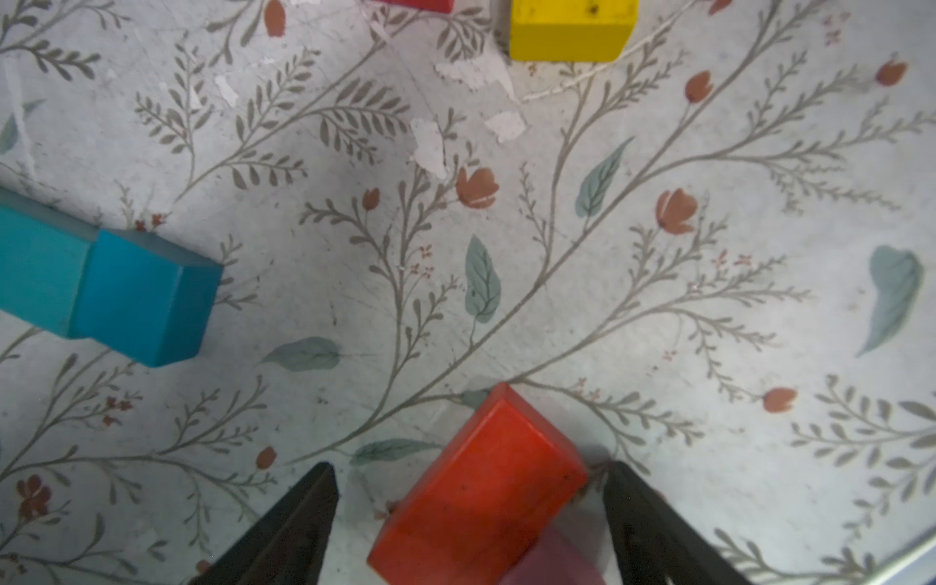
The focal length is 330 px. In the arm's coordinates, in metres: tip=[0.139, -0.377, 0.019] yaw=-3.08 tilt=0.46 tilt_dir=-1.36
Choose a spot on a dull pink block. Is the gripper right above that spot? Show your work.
Dull pink block: pixel (552, 563)
Where the gripper would land: (467, 477)
Gap right in the picture ≈ 0.023 m
Gap up in the picture ≈ -0.017 m
Picture right, in the arm's axes = (cos(yaw), sin(yaw)) = (cos(-3.08), sin(-3.08)) = (-0.998, -0.062)
Picture up, in the arm's axes = (-sin(yaw), cos(yaw)) = (0.062, -0.998)
Move = gap right * picture right + gap up * picture up = 0.023 * (-0.998, -0.062) + (-0.017) * (0.062, -0.998) = (-0.024, 0.016) m
Goal = tip + move = (0.139, -0.377) + (-0.024, 0.016) = (0.115, -0.361) m
Length of the move = sqrt((-0.024)^2 + 0.016^2) = 0.029 m
Lined up (within 0.02 m)? 0.029 >= 0.02, so no
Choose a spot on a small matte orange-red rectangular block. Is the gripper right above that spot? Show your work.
Small matte orange-red rectangular block: pixel (480, 486)
Where the gripper would land: (467, 477)
Gap right in the picture ≈ 0.004 m
Gap up in the picture ≈ 0.002 m
Picture right, in the arm's axes = (cos(yaw), sin(yaw)) = (cos(-3.08), sin(-3.08)) = (-0.998, -0.062)
Picture up, in the arm's axes = (-sin(yaw), cos(yaw)) = (0.062, -0.998)
Move = gap right * picture right + gap up * picture up = 0.004 * (-0.998, -0.062) + 0.002 * (0.062, -0.998) = (-0.004, -0.002) m
Goal = tip + move = (0.139, -0.377) + (-0.004, -0.002) = (0.135, -0.379) m
Length of the move = sqrt((-0.004)^2 + (-0.002)^2) = 0.004 m
Lined up (within 0.02 m)? 0.004 < 0.02, so yes
